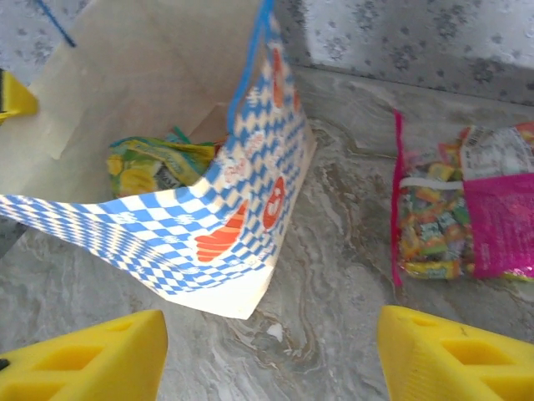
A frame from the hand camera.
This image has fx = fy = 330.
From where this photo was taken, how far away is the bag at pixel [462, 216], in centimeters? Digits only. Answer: 34.5
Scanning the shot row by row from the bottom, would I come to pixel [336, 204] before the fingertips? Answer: no
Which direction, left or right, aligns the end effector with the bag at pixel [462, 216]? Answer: right
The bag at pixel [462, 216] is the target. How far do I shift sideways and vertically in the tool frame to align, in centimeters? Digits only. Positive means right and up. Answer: (20.8, -9.1)
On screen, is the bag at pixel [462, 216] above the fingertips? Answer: yes
